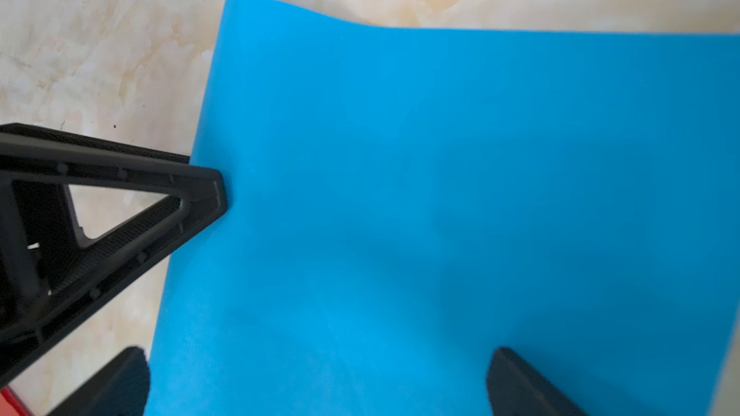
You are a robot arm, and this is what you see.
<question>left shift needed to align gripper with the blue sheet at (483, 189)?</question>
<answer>no</answer>
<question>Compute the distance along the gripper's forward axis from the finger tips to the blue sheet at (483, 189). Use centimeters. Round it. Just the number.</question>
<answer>3</answer>
